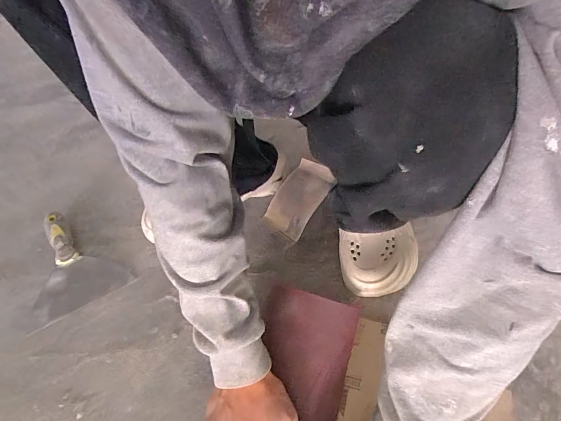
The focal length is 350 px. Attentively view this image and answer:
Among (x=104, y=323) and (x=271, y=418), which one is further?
(x=104, y=323)

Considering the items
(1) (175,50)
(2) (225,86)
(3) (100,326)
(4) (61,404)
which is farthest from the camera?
(3) (100,326)

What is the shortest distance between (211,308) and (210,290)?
0.084ft

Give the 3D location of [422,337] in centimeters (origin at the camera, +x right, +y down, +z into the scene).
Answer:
(12.1, 10.8, 28.3)

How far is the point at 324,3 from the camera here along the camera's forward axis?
0.18 metres

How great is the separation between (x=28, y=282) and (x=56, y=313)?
0.265 feet

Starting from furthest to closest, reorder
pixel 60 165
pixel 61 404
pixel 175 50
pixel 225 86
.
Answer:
1. pixel 60 165
2. pixel 61 404
3. pixel 225 86
4. pixel 175 50

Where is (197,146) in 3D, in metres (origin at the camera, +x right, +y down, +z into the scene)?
(-0.068, -0.053, 0.299)

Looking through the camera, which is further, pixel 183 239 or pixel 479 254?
pixel 183 239

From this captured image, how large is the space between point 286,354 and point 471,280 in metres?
0.25

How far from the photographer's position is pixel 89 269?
0.55 metres

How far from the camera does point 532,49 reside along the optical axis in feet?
0.55

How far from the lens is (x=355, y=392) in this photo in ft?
1.34

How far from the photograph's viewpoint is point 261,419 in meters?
0.35

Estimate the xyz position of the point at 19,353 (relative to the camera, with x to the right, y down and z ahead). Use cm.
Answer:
(-33.6, 18.6, 47.2)

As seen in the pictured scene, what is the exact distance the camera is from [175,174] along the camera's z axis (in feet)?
1.01

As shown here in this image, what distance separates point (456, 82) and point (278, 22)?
0.344 feet

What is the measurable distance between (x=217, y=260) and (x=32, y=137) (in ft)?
2.26

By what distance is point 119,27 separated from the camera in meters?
0.24

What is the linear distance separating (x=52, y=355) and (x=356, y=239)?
0.43m

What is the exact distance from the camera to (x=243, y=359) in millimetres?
350

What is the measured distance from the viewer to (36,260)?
570mm

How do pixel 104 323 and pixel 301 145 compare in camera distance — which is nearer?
pixel 104 323
